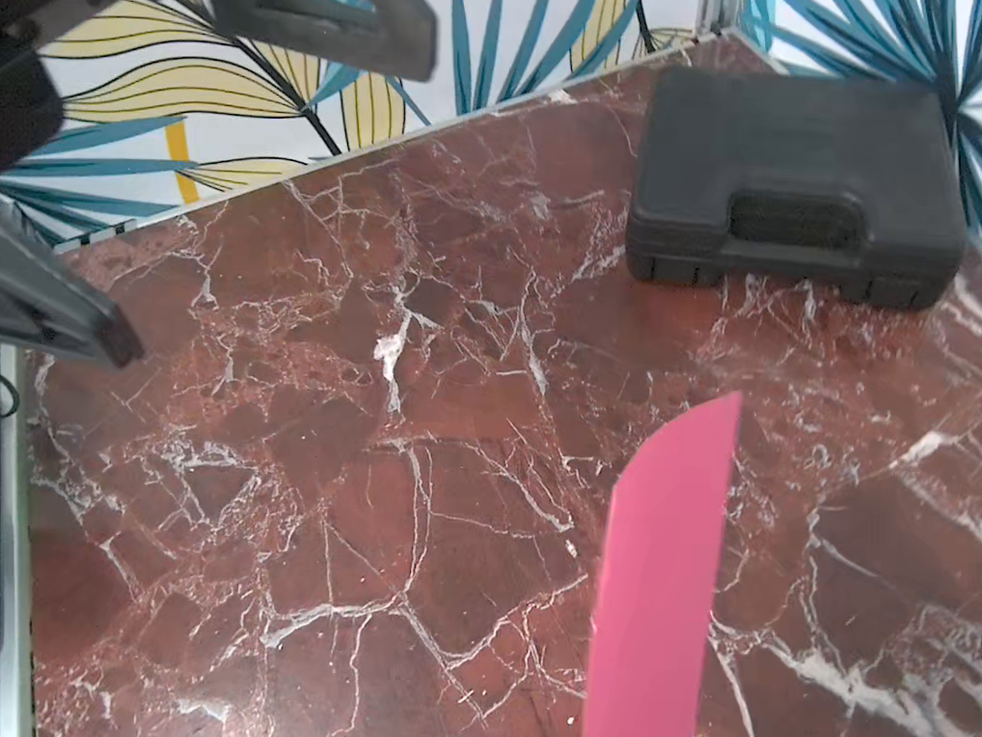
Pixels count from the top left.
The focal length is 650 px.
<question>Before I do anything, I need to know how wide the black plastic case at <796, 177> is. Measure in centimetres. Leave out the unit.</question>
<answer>22.4</answer>
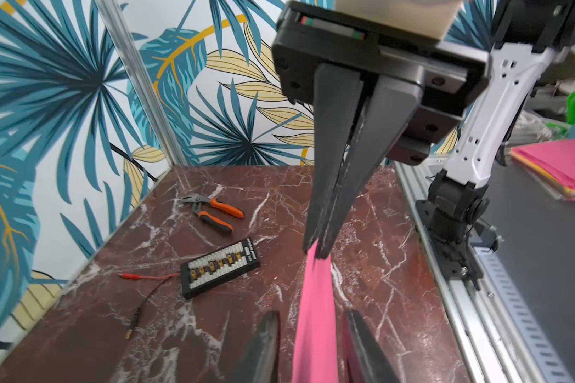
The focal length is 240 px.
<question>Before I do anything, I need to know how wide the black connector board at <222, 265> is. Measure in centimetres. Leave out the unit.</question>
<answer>6.6</answer>
